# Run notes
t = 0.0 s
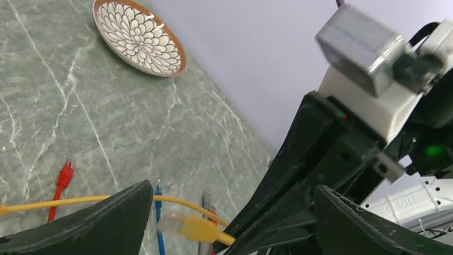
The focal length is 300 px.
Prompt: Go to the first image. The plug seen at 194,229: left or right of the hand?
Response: left

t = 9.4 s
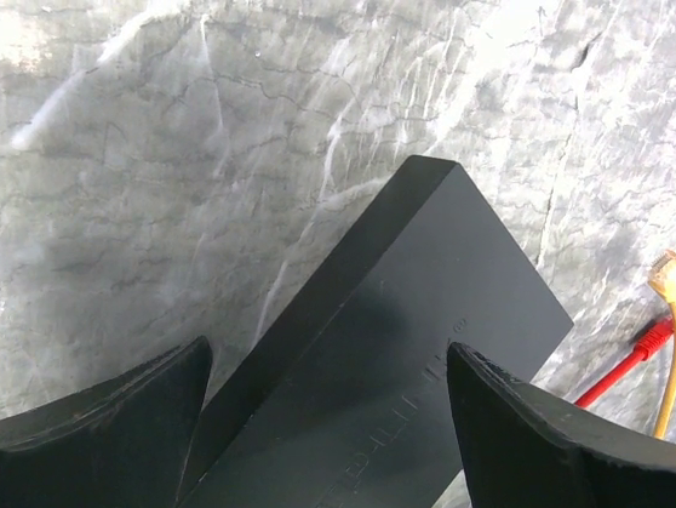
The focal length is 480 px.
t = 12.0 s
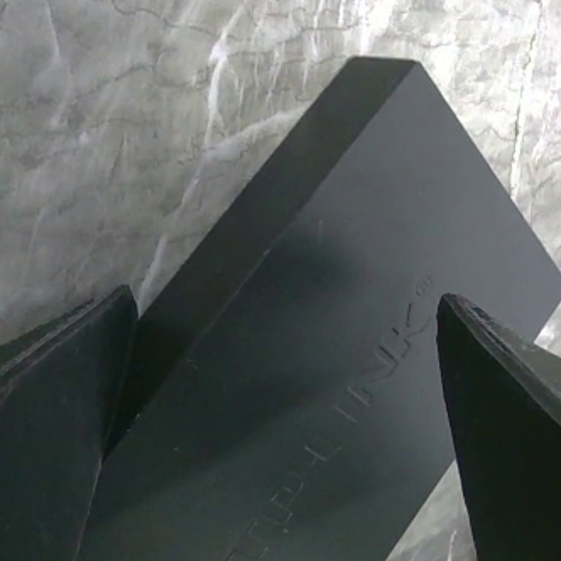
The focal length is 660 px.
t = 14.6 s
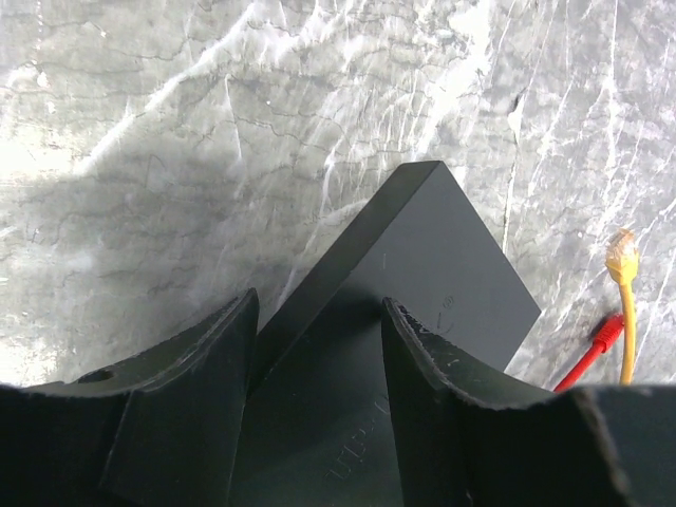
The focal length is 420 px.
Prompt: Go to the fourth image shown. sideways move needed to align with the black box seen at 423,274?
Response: right: 39 millimeters

